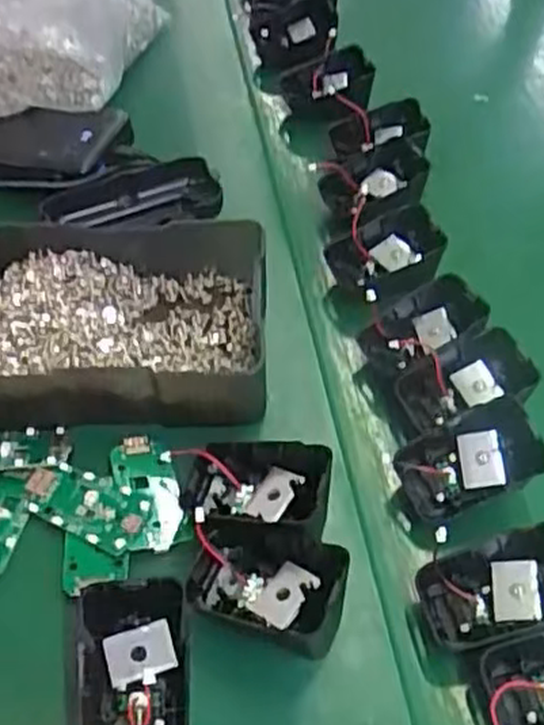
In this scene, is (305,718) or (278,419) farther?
(278,419)

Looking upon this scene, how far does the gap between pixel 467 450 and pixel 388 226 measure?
0.170 m

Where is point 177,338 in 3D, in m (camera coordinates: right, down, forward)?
(-0.054, -0.014, 0.456)

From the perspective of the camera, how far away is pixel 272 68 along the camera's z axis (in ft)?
2.168

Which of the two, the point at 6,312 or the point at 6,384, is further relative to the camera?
the point at 6,312

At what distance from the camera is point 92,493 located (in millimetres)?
386

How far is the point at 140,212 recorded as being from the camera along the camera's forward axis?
0.523 metres

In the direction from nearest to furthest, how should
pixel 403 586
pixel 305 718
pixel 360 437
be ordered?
1. pixel 305 718
2. pixel 403 586
3. pixel 360 437

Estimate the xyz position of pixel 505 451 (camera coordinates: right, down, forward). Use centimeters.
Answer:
(11.6, 4.4, 39.1)

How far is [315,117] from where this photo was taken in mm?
611

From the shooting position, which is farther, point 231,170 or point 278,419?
point 231,170

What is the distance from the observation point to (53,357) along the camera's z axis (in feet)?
1.378

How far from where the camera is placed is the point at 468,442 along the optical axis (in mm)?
401

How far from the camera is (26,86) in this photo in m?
0.549

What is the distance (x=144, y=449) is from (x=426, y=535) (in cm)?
15.1

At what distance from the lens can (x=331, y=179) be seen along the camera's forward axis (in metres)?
0.533

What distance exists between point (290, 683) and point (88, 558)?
11.0 cm

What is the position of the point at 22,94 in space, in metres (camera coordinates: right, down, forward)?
(-0.165, -0.178, 0.539)

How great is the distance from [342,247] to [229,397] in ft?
0.475

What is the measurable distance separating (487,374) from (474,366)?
0.034 feet

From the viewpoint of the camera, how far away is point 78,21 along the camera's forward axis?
501mm

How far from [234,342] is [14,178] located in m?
0.184

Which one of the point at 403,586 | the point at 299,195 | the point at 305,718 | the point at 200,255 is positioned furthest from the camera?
the point at 299,195
